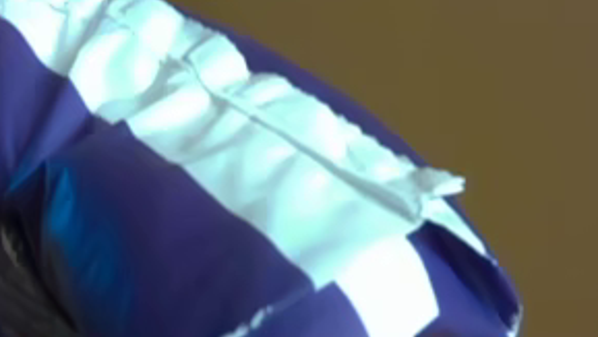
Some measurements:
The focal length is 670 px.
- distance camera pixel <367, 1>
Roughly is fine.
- About 0.33 m.
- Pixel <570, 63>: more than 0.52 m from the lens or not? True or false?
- False.
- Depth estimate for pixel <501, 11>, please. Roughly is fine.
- About 0.32 m.
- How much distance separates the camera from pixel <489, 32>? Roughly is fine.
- About 0.33 m.
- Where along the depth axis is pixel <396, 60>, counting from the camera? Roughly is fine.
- About 0.36 m.
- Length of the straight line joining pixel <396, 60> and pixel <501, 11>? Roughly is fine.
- About 0.06 m.
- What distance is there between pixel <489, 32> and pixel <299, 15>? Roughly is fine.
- About 0.09 m.
